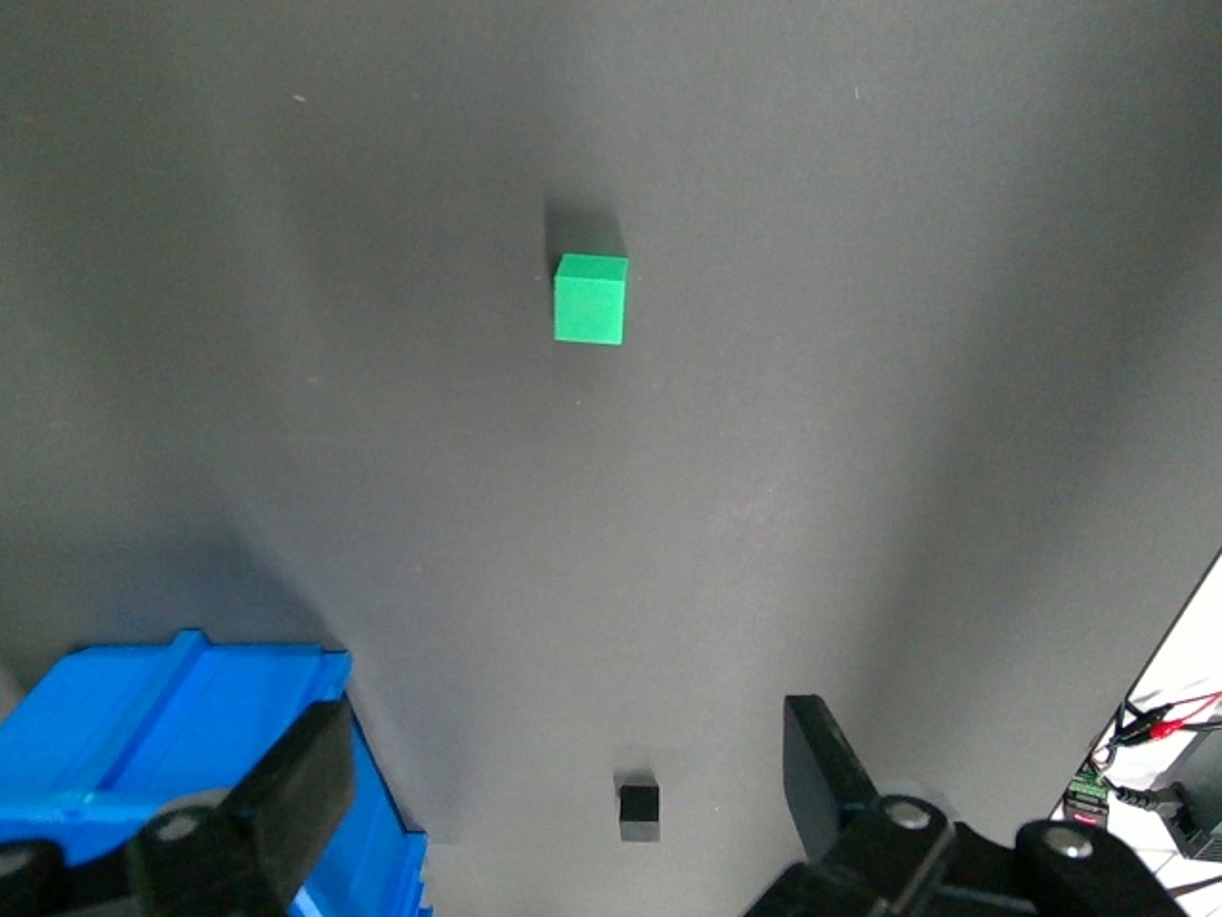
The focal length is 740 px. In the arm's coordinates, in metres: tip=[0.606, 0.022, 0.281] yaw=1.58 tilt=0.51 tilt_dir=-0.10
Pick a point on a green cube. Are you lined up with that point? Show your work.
Green cube: pixel (592, 281)
Spot straight below the gripper: (624, 307)
Error right in the image ≈ -0.015 m
Error up in the image ≈ 0.013 m
Image right, in the arm's axes = (cos(yaw), sin(yaw)) = (cos(1.58), sin(1.58)) = (-0.009, 1.000)
Image up, in the arm's axes = (-sin(yaw), cos(yaw)) = (-1.000, -0.009)
Move = error right × image right + error up × image up = -0.015 × (-0.009, 1.000) + 0.013 × (-1.000, -0.009) = (-0.013, -0.015) m
Target = tip + move = (0.606, 0.022) + (-0.013, -0.015) = (0.593, 0.007) m
Distance to move = √((-0.013)² + (-0.015)²) = 0.01985 m
Lined up (within 0.02 m)? 0.01985 < 0.02, so yes
